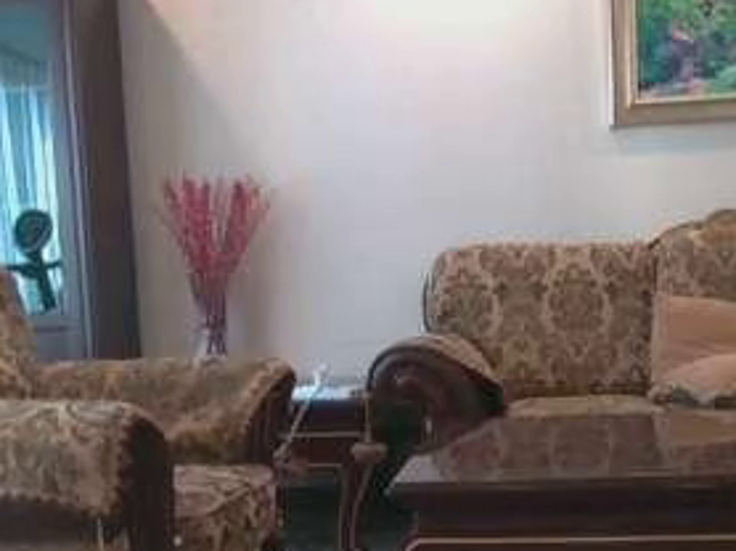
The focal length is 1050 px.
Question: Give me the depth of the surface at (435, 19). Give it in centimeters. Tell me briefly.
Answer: The range from the camera to the surface at (435, 19) is 390.6cm.

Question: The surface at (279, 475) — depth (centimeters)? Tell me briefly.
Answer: The distance between the lens and the surface at (279, 475) is 272.0cm.

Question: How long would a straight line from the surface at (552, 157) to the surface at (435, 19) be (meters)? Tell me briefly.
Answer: Measured in 3D, the distance from the surface at (552, 157) to the surface at (435, 19) is 0.657m.

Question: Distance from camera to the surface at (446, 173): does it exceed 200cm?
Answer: Yep

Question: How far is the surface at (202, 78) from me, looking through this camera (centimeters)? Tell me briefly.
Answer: The surface at (202, 78) sits 404.0cm from the camera.

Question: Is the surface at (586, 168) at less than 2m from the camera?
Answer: Nope

